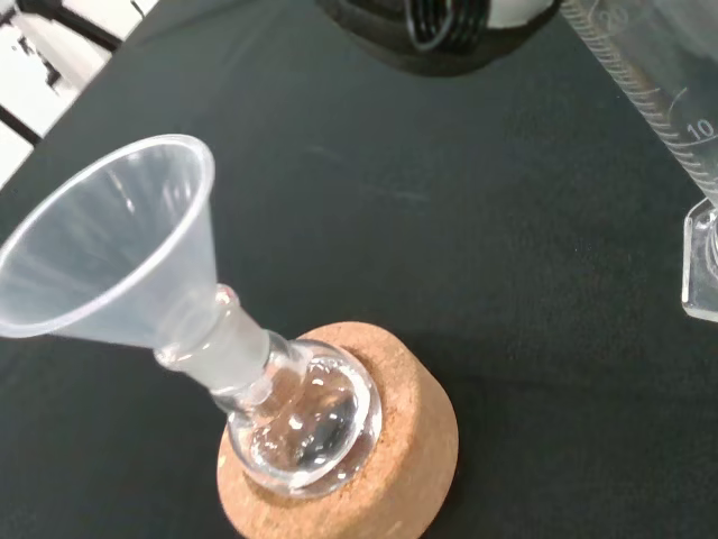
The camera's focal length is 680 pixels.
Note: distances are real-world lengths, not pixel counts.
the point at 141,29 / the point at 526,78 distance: 20.9 inches
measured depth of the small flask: 8.2 inches
